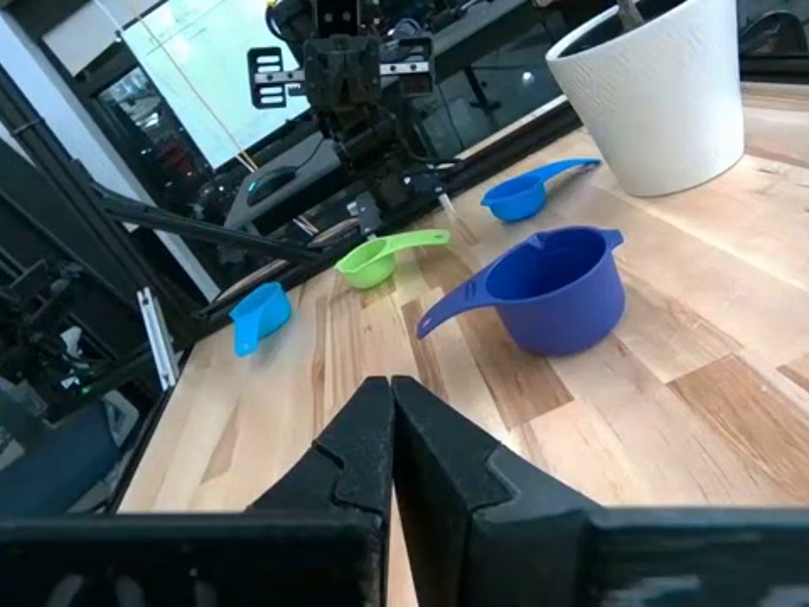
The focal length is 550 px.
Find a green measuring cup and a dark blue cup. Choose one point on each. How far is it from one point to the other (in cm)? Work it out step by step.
Green measuring cup: at (368, 263), depth: about 60.6 cm
Dark blue cup: at (565, 312), depth: about 33.6 cm
Difference in the image plane: about 11.9 cm
Depth difference = 60.6 - 33.6 = 27.0 cm
Straight-line distance = sqrt(difference in the image plane^2 + depth difference^2) = sqrt(11.9^2 + 27.0^2) = 29.5 cm
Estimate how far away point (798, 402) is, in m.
0.250
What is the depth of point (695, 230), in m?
0.395
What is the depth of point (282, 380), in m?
0.556
